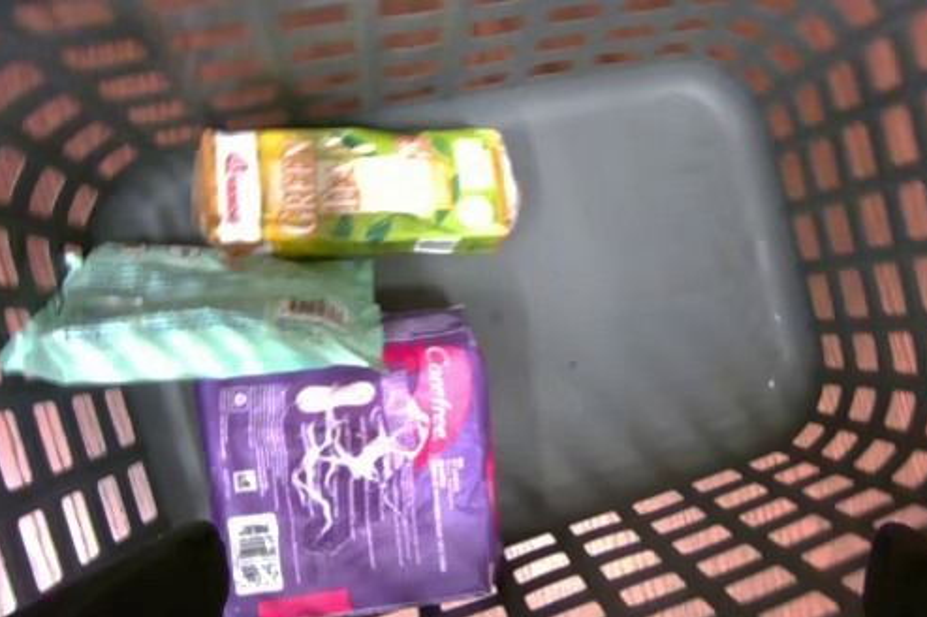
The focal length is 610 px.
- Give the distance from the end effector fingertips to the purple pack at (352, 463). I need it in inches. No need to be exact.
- about 7 inches
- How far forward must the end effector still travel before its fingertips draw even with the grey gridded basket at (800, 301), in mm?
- about 264 millimeters
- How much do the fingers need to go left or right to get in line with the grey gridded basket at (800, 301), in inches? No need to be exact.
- right 6 inches
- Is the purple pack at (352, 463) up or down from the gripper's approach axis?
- down
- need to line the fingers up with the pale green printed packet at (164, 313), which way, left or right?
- left
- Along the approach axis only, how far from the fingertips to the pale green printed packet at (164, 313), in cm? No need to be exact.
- about 14 centimeters
